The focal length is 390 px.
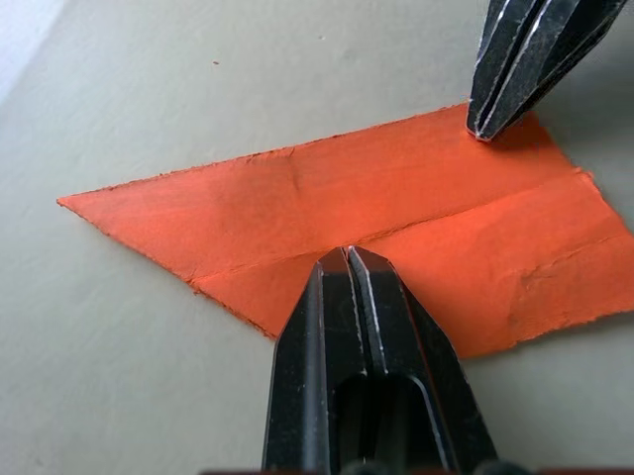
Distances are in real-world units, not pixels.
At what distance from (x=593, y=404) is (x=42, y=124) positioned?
0.182 m

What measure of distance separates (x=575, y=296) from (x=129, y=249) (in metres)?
0.116

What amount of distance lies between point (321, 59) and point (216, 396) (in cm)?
11.3

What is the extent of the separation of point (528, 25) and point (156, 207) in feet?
0.370

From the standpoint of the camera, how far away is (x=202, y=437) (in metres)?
0.089

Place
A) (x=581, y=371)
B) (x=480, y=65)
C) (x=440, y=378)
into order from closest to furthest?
(x=440, y=378) < (x=581, y=371) < (x=480, y=65)

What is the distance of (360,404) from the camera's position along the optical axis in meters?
0.060

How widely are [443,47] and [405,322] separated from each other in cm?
11.2

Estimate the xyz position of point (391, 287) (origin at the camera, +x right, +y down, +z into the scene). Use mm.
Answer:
(14, 9, 73)

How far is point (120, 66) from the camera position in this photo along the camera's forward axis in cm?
14.5

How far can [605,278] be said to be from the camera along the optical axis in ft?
0.302

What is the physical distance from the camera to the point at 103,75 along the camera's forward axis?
144 mm

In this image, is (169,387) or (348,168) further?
(348,168)

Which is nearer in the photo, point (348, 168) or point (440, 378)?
point (440, 378)

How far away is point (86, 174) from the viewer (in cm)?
12.2

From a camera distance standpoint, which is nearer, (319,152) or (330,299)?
(330,299)

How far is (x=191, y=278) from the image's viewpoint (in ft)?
0.336

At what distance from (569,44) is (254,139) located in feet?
0.290

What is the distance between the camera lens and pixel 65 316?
10.3 cm

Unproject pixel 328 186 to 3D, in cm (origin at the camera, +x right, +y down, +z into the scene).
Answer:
(0.3, -1.4, 11.2)

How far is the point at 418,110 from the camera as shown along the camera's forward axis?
4.92 inches

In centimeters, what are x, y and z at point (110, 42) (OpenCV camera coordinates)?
(-8.2, -7.7, 15.2)

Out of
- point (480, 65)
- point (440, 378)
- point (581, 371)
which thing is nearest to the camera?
point (440, 378)
